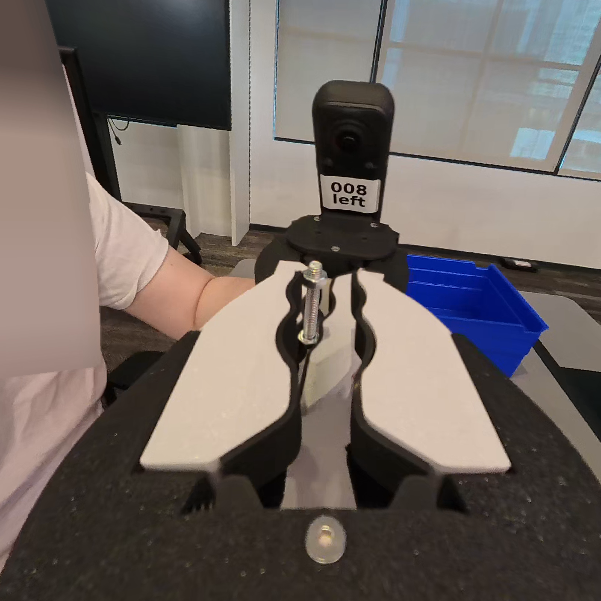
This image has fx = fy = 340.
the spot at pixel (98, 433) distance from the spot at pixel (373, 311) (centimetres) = 7.1
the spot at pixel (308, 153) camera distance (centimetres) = 270.4
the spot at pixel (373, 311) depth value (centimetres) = 10.0
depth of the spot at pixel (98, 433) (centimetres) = 7.0
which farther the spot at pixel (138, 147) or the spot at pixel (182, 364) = spot at pixel (138, 147)
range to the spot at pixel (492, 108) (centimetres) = 244.4
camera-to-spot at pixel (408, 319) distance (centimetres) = 9.7
